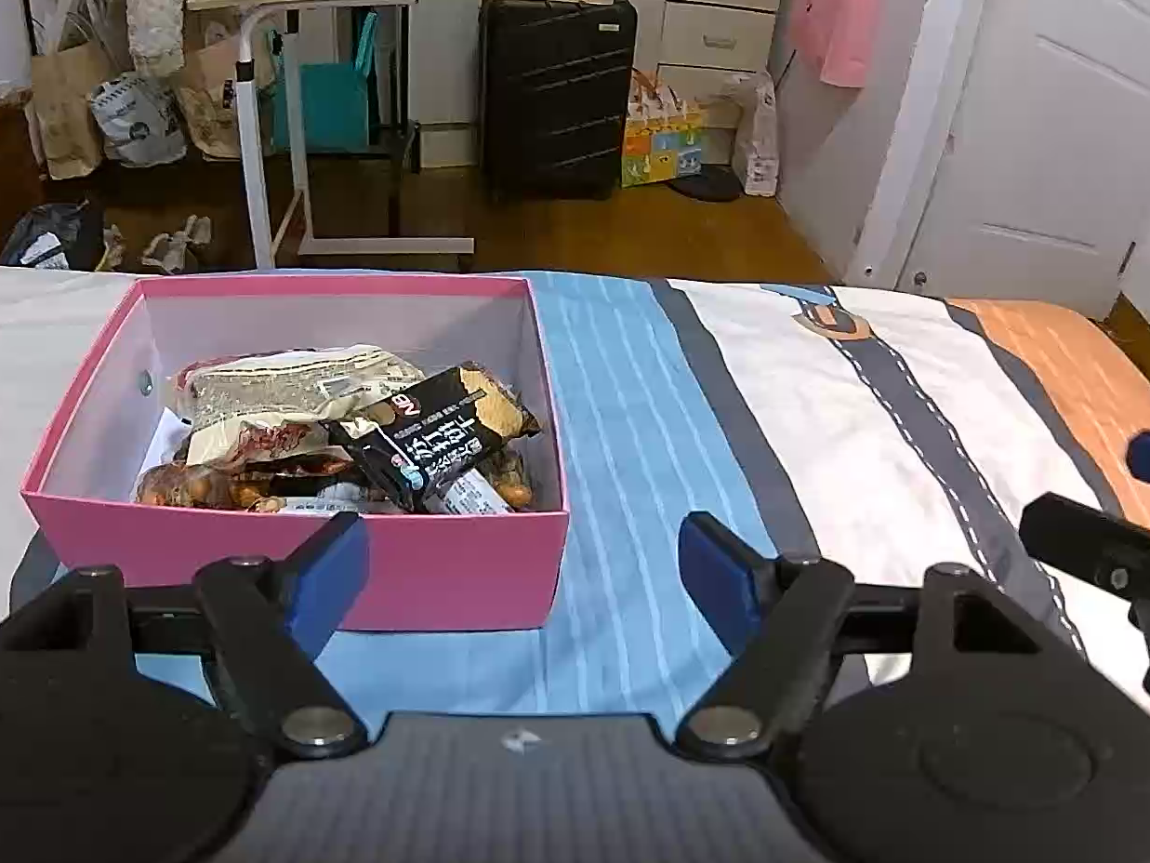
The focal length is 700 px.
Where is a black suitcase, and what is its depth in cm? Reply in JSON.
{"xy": [556, 67], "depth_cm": 150.8}
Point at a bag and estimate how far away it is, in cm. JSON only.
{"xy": [66, 75], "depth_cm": 131.0}
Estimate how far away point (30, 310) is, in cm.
58.6
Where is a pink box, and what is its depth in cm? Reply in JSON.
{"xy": [438, 570], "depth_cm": 33.3}
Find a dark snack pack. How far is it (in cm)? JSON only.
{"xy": [412, 440], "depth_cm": 34.3}
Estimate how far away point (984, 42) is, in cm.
108.9
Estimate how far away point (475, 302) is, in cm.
47.9
